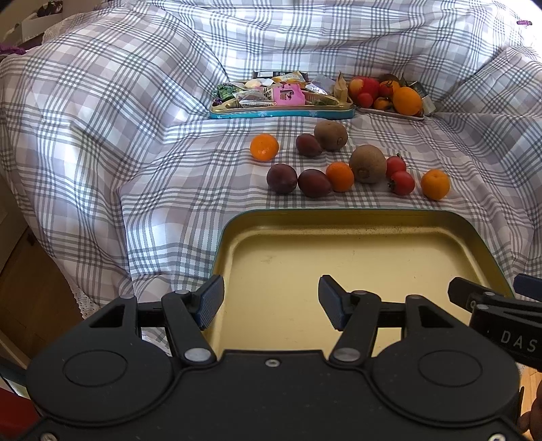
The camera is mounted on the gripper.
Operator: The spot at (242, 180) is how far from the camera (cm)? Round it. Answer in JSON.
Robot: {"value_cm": 34}
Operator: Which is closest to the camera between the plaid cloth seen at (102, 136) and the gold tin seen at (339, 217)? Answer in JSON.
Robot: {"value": "gold tin"}
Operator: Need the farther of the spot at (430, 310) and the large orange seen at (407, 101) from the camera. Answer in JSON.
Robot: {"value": "large orange seen at (407, 101)"}
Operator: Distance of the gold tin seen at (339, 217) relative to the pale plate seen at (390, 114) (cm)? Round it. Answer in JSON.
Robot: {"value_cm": 37}
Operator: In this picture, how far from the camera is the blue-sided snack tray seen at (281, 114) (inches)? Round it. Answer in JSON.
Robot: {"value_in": 18}
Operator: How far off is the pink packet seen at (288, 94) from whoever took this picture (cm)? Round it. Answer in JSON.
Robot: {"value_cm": 48}
